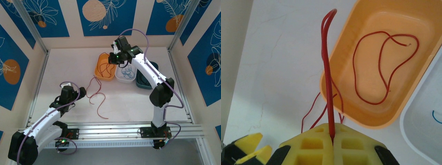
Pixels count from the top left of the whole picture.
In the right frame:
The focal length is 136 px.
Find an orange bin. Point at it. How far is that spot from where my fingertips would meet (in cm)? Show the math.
Where the fingertips would meet: at (332, 130), depth ≈ 9.4 cm
Orange bin: at (338, 86), depth ≈ 33.3 cm
Forward = object depth - fingertip depth = 33.3 - 9.4 = 23.9 cm
Right of the fingertips ≈ 1.8 cm
Down from the fingertips ≈ -2.4 cm
Straight-line distance = √(forward² + right² + down²) = √(23.9² + 1.8² + (-2.4)²) = 24.1 cm
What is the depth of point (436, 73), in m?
0.246
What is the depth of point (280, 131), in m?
0.420
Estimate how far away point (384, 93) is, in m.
0.285
